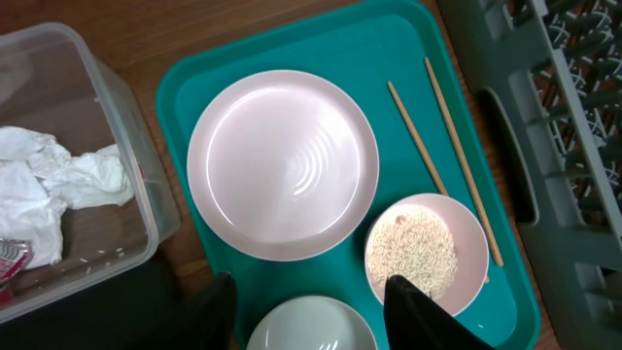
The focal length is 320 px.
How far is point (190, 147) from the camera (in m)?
0.30
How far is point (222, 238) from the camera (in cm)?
29.7
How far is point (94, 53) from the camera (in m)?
0.32
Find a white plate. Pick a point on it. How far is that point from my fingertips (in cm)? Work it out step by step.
Where the fingertips would meet: at (308, 288), depth ≈ 9.5 cm
White plate: at (284, 150), depth ≈ 32.4 cm
Forward = object depth - fingertip depth = 32.4 - 9.5 = 22.9 cm
Right of the fingertips ≈ -2.7 cm
Down from the fingertips ≈ -6.1 cm
Total distance = sqrt(forward^2 + right^2 + down^2) = sqrt(22.9^2 + (-2.7)^2 + (-6.1)^2) = 23.9 cm
